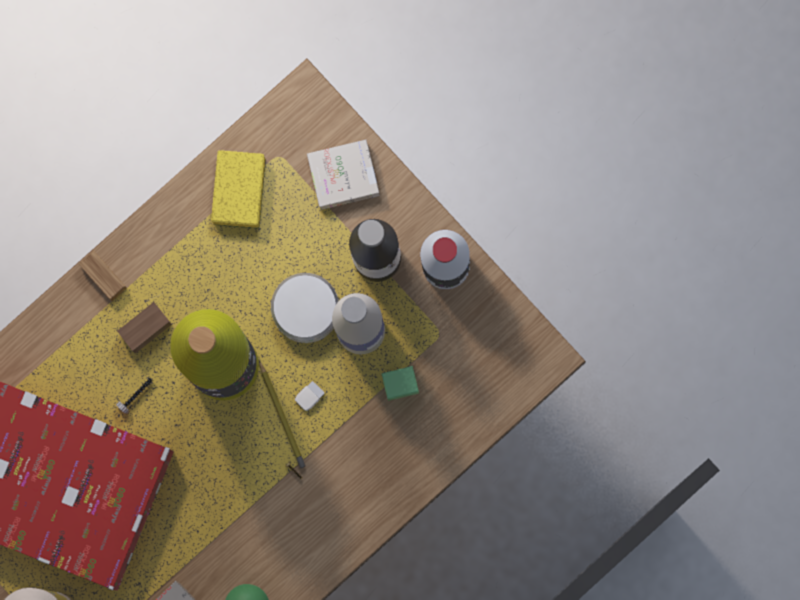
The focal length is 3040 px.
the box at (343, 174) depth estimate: 12.5ft
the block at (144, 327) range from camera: 12.4ft
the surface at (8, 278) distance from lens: 14.7ft
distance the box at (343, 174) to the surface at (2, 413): 1.7ft
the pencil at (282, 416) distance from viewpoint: 12.4ft
